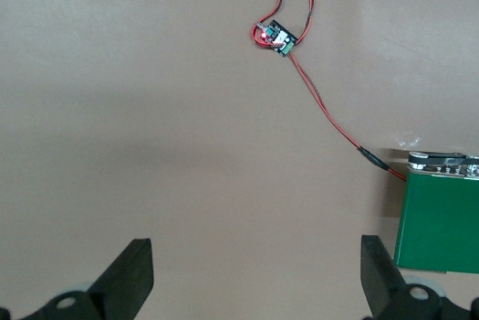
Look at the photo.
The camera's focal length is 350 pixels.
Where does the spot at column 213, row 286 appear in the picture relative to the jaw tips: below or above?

below

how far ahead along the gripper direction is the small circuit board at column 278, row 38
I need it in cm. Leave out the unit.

38.9

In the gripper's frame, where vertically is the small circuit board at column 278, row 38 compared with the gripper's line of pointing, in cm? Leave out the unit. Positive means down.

-13.8

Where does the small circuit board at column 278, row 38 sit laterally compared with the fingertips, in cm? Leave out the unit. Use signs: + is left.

-0.6

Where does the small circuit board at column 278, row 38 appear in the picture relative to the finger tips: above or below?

above

